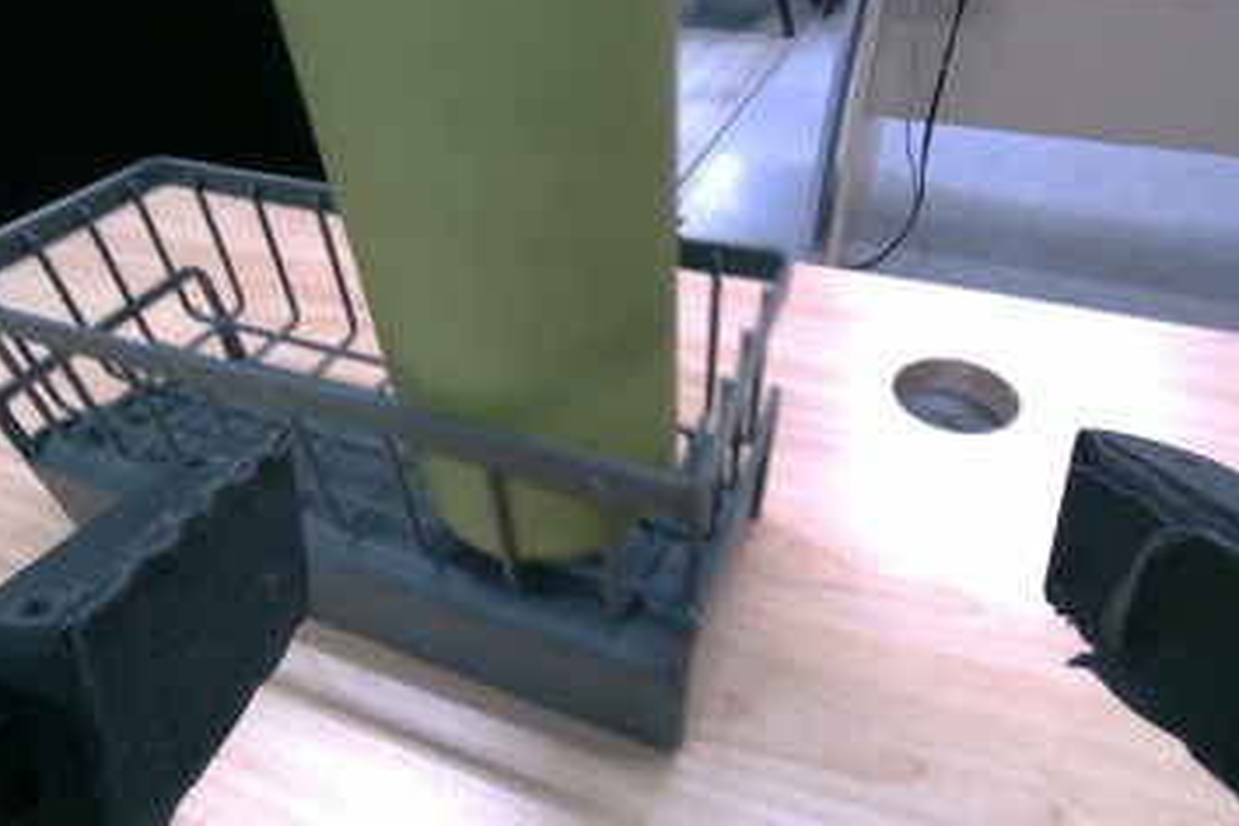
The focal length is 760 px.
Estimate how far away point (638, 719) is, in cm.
19.8
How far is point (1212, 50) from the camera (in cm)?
116.2
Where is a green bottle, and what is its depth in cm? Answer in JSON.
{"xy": [491, 89], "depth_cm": 11.9}
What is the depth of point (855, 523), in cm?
26.2
